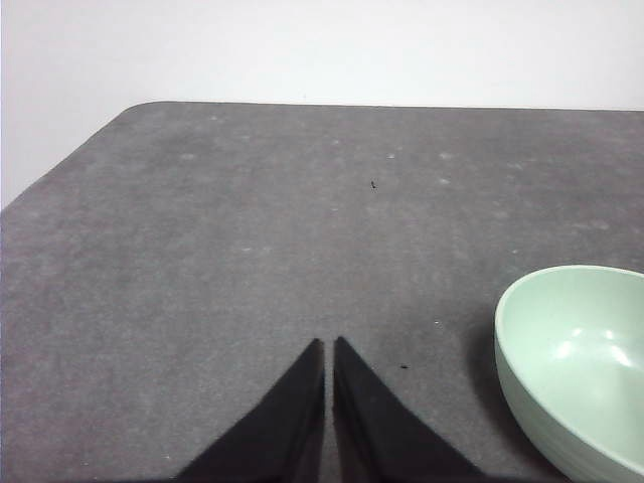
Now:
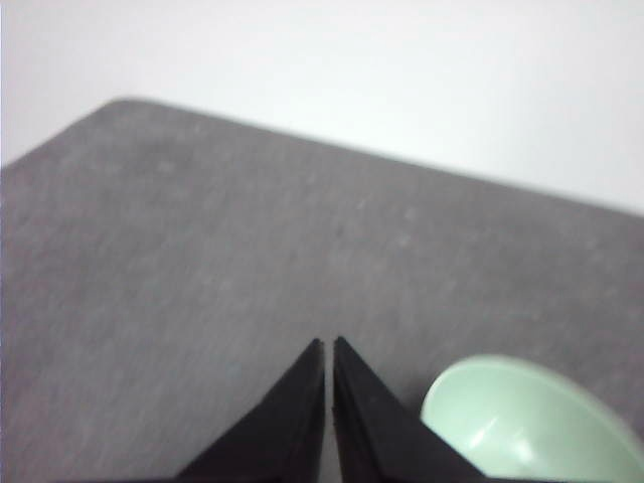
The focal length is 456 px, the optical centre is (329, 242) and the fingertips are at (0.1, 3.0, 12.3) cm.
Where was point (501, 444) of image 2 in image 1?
[593, 350]
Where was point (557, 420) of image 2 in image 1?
out of view
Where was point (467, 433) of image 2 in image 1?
[551, 344]
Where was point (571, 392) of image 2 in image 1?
out of view
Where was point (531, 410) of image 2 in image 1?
[621, 309]
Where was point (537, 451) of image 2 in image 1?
[635, 352]
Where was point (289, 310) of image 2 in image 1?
[334, 264]
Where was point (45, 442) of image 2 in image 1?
[108, 419]
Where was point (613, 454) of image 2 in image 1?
out of view
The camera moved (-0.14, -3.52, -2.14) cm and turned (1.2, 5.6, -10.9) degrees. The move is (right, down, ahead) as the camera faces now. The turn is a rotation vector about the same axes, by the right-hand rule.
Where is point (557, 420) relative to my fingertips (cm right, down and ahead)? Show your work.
Match in image 1: out of view, so can't triangulate
Depth by eye ≈ 29.6 cm
Right of the camera = (x − centre x) × depth / focal length = (557 − 329) × 29.6 / 456 = 14.8 cm
Down from the camera = (y − centre y) × depth / focal length = (420 − 242) × 29.6 / 456 = 11.6 cm
Offset = (right, down, depth) − fingertips = (14.8, 11.6, 29.6) − (0.1, 3.0, 12.3) = (14.7, 8.6, 17.3) cm
If I closed now, would that point be between the fingertips? no
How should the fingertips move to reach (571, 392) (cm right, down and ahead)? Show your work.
Match in image 1: out of view, so can't triangulate
Depth by eye ≈ 29.5 cm
Right of the camera ≈ 15.5 cm
Down from the camera ≈ 9.7 cm
Offset = (right, down, depth) − fingertips = (15.5, 9.7, 29.5) − (0.1, 3.0, 12.3) = (15.4, 6.7, 17.2) cm
If I closed now, would that point be between the fingertips? no
